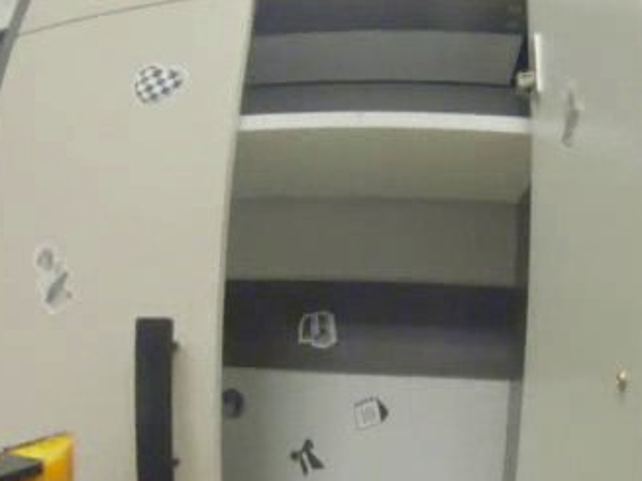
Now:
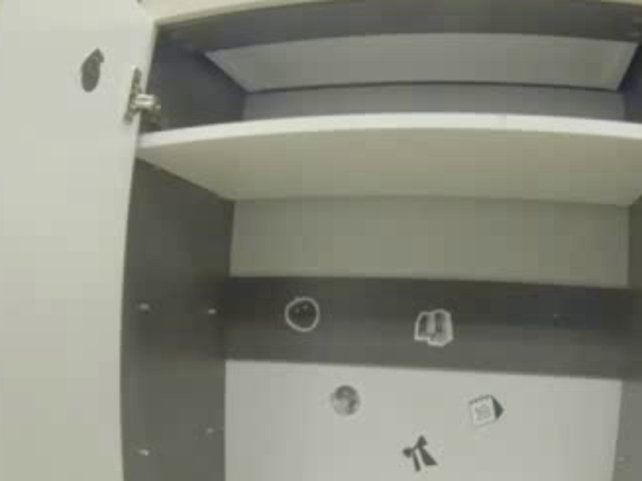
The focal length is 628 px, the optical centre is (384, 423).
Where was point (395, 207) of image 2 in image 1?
[281, 209]
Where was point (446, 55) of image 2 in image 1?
[329, 56]
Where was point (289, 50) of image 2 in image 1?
hidden
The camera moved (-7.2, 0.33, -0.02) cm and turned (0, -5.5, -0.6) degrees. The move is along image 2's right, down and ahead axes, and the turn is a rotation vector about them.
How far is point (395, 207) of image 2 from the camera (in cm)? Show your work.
Match in image 1: (281, 209)
Lens distortion: too large to triangulate
Depth ≈ 78.2 cm
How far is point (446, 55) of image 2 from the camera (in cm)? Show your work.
Match in image 1: (329, 56)
Lens distortion: too large to triangulate
Depth ≈ 61.1 cm
